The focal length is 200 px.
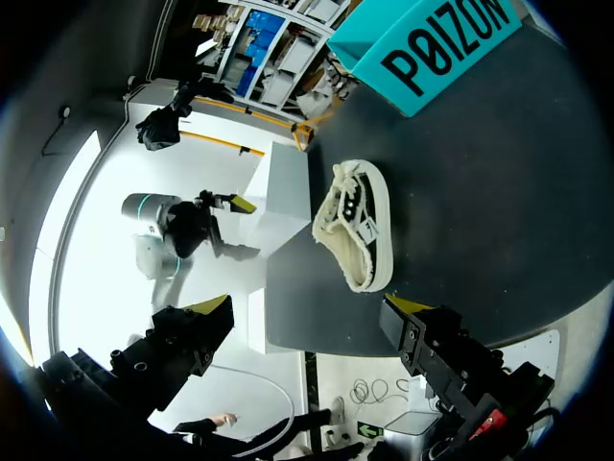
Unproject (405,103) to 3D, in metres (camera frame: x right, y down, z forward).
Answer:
(0.178, -0.229, 0.289)

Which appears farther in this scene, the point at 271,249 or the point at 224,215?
the point at 224,215

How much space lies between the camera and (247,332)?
145.0 cm

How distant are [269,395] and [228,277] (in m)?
1.104

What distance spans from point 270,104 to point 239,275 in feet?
6.621

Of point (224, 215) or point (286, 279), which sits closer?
point (286, 279)

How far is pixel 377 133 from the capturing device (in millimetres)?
399

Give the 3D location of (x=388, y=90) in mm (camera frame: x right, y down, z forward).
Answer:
(137, -236, 270)

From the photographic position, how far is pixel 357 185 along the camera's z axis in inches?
13.64

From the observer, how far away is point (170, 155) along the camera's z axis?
1.671 meters

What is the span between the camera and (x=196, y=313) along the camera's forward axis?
72 mm

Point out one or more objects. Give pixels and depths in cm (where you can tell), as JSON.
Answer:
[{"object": "shoebox", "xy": [432, 43]}, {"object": "shoe", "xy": [360, 226], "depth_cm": 31.1}]

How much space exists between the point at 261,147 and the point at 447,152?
2.444 m

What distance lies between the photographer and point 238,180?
195.3cm

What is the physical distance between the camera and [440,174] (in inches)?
10.02

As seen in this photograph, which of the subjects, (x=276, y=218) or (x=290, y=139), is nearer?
(x=276, y=218)

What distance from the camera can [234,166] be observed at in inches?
78.34

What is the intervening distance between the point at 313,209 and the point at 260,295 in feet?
3.104
